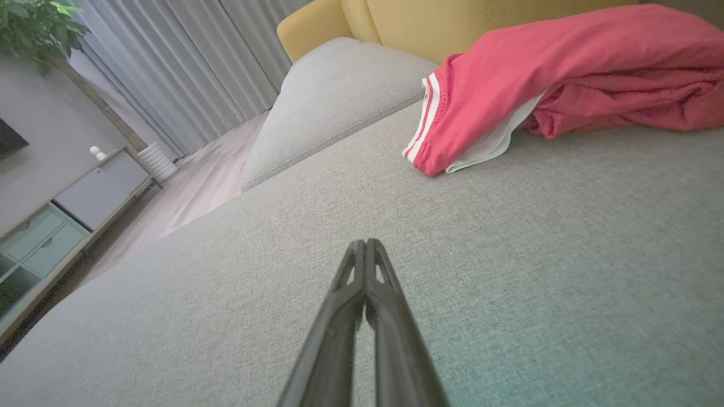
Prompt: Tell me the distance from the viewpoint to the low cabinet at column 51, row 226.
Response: Roughly 1682 millimeters from the viewpoint.

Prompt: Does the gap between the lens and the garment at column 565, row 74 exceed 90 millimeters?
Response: Yes

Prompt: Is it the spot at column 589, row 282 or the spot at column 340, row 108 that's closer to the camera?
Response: Should be the spot at column 589, row 282.

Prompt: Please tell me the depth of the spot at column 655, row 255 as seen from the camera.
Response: 131 millimeters, roughly.

